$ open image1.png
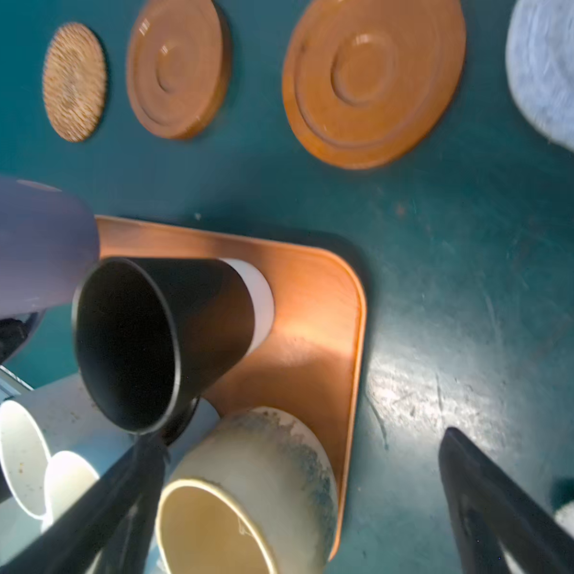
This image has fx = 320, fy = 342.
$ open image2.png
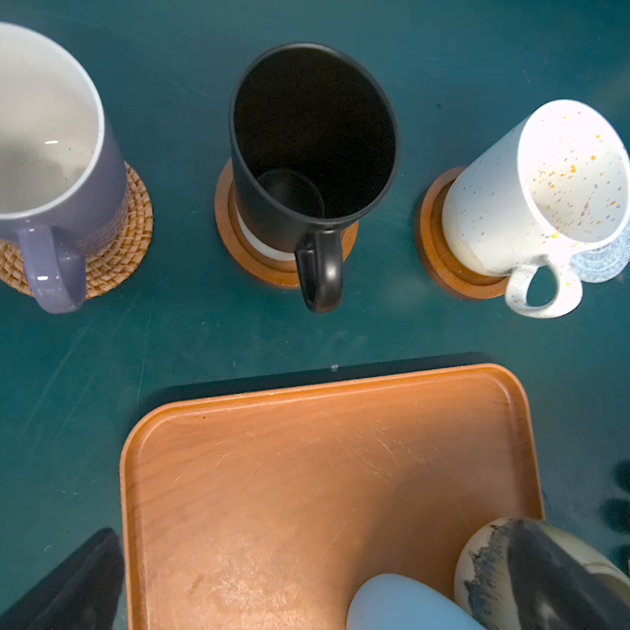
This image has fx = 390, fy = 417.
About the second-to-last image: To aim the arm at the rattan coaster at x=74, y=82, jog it 221 mm left and 96 mm up.
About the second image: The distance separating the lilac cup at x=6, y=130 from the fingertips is 265 mm.
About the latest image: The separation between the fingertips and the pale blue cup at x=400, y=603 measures 201 mm.
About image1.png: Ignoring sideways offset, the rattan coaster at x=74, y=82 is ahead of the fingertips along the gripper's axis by 314 mm.
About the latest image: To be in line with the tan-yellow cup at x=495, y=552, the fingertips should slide 121 mm right.
